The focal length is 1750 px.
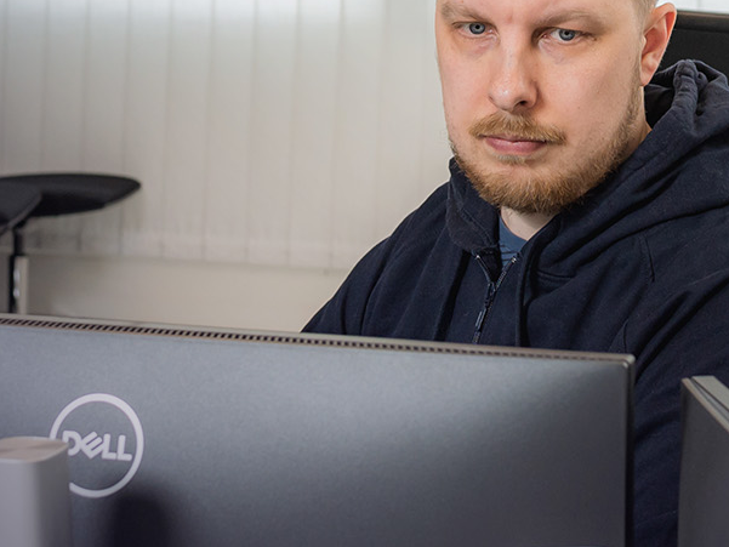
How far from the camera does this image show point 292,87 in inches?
204

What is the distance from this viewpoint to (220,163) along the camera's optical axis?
209 inches

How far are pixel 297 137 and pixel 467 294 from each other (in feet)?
11.6

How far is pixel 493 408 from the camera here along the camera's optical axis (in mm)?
955

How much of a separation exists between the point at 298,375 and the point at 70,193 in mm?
4099

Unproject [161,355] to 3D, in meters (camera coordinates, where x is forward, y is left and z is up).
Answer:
(1.01, 0.11, -0.05)

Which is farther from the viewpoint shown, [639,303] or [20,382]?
[639,303]

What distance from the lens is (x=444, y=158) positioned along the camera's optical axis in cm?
497

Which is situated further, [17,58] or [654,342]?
[17,58]

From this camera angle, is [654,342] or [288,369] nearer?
[288,369]

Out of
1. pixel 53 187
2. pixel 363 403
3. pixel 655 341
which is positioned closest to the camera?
pixel 363 403

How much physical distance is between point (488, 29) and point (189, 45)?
150 inches

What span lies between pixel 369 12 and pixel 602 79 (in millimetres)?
3607

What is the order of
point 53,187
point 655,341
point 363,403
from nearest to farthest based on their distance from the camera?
point 363,403, point 655,341, point 53,187

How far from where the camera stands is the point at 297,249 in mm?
5259

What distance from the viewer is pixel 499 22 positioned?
1531 mm

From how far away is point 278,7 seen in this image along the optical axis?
17.0 feet

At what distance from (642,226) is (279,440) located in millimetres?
616

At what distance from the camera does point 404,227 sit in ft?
6.17

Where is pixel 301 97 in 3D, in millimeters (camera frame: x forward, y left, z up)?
(5184, 183, 519)

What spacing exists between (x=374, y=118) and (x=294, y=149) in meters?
0.27

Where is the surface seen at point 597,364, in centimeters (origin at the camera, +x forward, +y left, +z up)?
(94, -13, -5)

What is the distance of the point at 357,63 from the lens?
5.11 meters
